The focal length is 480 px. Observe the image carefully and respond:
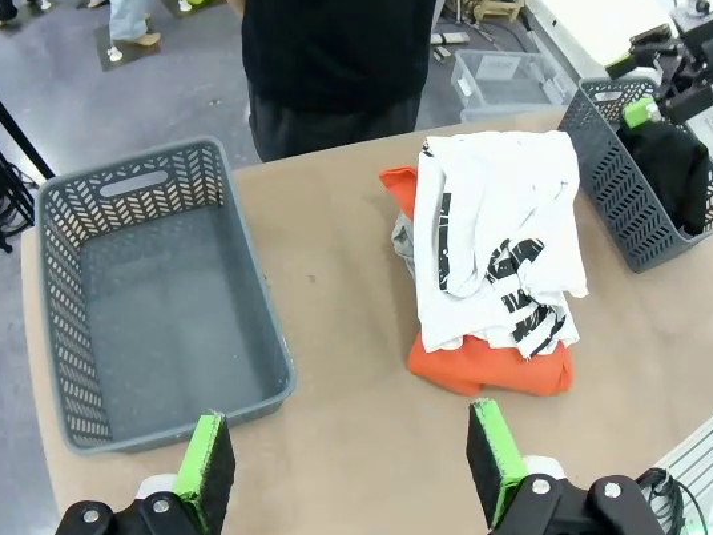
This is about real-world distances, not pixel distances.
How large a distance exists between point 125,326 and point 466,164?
439 millimetres

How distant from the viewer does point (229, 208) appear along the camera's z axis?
1.768 feet

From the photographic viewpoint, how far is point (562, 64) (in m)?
2.240

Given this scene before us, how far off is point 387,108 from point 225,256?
46.2 centimetres

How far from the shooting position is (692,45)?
0.364m

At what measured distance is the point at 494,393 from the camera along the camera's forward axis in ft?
1.832

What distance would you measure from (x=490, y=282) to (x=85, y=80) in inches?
81.61

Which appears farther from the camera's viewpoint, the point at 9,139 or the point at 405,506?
the point at 9,139

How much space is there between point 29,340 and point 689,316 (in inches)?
37.95

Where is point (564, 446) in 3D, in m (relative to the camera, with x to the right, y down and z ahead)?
(0.263, 0.225, 0.538)

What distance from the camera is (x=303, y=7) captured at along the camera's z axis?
0.644m

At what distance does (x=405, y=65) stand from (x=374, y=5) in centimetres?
15.7

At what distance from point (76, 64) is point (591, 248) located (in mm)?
2247

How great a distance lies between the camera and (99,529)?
83 mm

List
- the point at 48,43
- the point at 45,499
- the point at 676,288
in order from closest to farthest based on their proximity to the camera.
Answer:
the point at 676,288
the point at 45,499
the point at 48,43

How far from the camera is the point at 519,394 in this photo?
56.0 cm

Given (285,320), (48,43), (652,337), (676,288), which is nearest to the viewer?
(285,320)

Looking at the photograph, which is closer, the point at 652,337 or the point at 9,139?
the point at 652,337

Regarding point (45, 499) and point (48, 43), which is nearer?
point (45, 499)

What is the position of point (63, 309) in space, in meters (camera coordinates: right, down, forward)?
(-0.311, 0.044, 0.443)

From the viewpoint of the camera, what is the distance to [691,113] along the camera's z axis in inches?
15.18

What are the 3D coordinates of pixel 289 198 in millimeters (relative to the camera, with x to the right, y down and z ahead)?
(-90, -92, 635)

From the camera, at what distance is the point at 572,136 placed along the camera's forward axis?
0.703 metres
